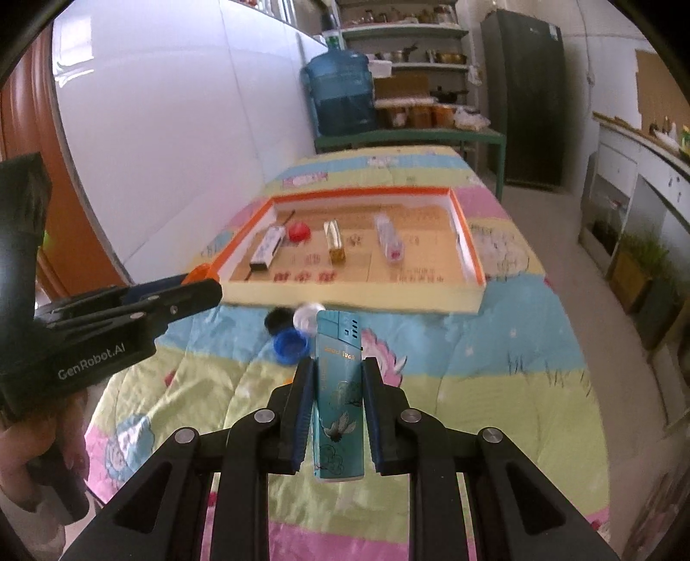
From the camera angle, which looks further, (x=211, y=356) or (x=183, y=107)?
(x=183, y=107)

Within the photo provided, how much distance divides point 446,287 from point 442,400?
0.092 meters

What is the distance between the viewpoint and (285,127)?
71.6 centimetres

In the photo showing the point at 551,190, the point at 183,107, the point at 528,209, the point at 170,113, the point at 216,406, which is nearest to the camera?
the point at 216,406

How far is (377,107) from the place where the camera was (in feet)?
2.986

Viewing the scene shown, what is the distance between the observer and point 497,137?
0.797 metres

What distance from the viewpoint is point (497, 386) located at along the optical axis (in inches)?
6.62

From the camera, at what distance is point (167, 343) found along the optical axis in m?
0.255

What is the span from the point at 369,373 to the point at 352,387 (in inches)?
0.44

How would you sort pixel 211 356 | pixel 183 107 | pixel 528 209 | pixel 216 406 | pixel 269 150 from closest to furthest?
pixel 216 406
pixel 211 356
pixel 183 107
pixel 269 150
pixel 528 209

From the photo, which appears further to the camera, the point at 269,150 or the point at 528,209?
the point at 528,209

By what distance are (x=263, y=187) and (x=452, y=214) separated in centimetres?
47.4

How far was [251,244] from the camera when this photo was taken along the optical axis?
37.1 cm

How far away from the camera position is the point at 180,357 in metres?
0.237

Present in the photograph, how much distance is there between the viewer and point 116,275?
255 millimetres

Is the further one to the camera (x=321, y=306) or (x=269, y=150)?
(x=269, y=150)

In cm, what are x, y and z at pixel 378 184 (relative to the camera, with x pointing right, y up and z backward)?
(7.4, 21.4, -48.1)

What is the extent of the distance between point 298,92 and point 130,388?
104.3 centimetres

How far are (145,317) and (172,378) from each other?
176 millimetres

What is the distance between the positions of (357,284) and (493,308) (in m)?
0.133

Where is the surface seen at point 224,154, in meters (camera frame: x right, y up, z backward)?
(-0.238, 0.290, -0.457)

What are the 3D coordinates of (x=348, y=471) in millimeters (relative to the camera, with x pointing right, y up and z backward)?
(4, -74, -94)

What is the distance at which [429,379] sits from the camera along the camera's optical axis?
18.6cm
